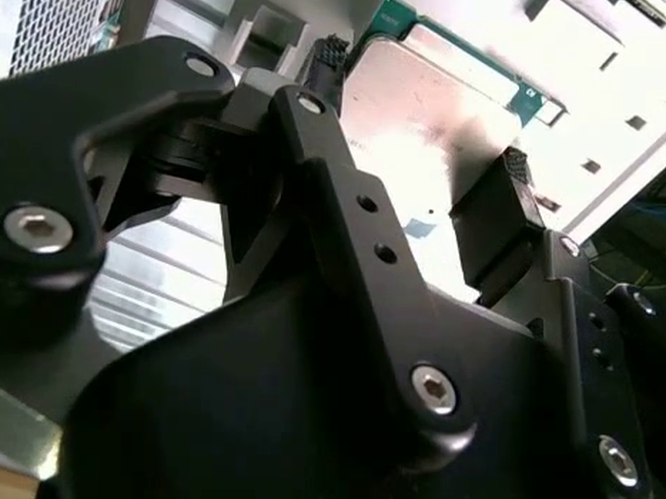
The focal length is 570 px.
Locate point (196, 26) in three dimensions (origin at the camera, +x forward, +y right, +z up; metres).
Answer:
(0.327, -0.078, 0.128)

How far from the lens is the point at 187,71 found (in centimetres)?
10.5

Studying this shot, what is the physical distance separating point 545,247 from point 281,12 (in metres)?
0.247

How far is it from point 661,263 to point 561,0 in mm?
1295

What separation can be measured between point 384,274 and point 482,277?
6.4cm

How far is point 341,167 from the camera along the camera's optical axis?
96 mm

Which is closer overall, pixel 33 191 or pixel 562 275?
pixel 33 191

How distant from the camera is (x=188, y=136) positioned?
0.108 m

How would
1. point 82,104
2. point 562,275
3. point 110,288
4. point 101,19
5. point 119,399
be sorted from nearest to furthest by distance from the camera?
point 119,399 → point 82,104 → point 562,275 → point 101,19 → point 110,288

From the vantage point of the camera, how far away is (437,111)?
5.58 inches

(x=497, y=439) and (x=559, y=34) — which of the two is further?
(x=559, y=34)

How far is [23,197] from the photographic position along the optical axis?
0.221 ft

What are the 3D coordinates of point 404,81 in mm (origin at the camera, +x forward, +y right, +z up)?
(138, 18, 41)

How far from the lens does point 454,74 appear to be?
5.49 inches

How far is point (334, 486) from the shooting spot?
0.063 m

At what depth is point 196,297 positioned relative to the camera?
47.9cm

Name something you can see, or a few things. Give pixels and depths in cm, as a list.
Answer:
- cpu (431,106): 14.1 cm

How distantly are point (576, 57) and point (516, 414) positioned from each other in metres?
0.292
